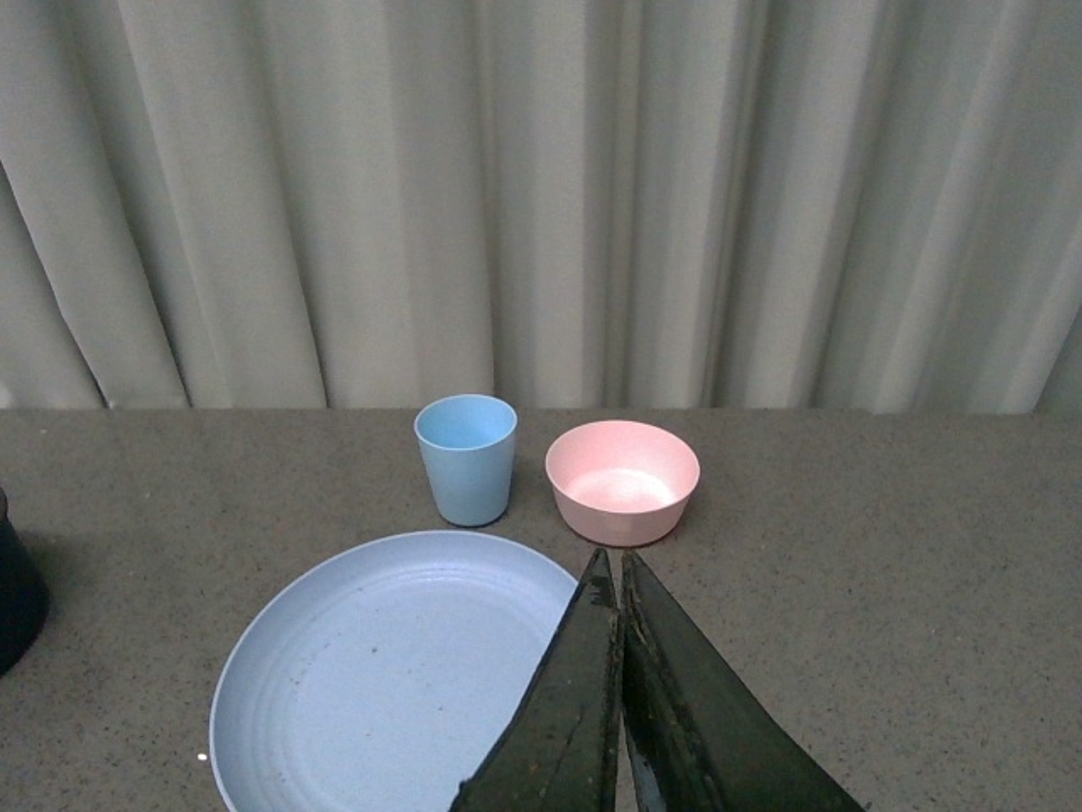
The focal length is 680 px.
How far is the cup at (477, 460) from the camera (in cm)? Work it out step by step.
Real size ≈ 6.6 cm
Edges: (423, 460), (513, 460)
Apparent size = 513 − 423 = 90 px
Depth = focal length × real size / apparent size = 680 × 6.6 / 90 = 49.9 cm
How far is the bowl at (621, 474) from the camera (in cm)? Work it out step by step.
Real size ≈ 11.3 cm
Edges: (551, 483), (695, 483)
Apparent size = 695 − 551 = 144 px
Depth = focal length × real size / apparent size = 680 × 11.3 / 144 = 53.4 cm
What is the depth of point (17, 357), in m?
0.653
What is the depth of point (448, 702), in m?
0.386
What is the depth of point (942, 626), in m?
0.441
